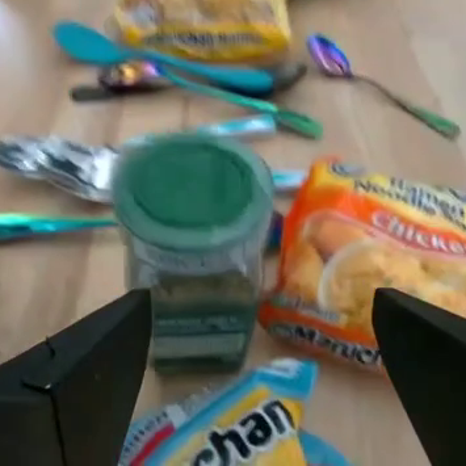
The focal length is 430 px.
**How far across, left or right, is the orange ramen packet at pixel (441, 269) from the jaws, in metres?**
Estimate: 0.076 metres to the right.

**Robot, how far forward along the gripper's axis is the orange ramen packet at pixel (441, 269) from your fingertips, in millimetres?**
Close to 54 millimetres.

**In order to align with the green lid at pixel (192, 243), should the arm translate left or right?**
left

